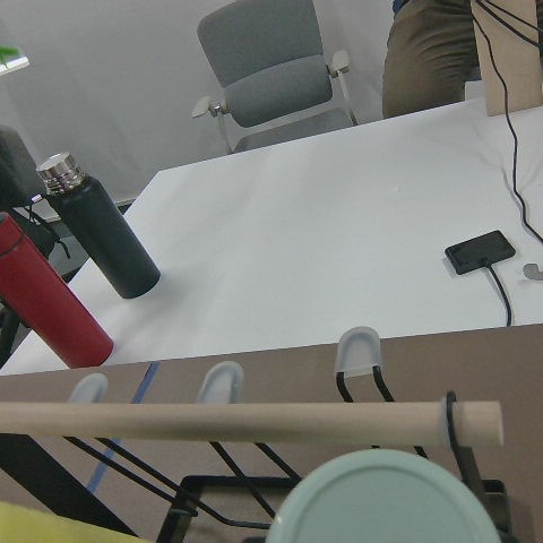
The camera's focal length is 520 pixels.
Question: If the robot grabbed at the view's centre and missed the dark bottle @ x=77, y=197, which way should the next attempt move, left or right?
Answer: left

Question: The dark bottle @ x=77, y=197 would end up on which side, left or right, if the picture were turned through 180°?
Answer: right

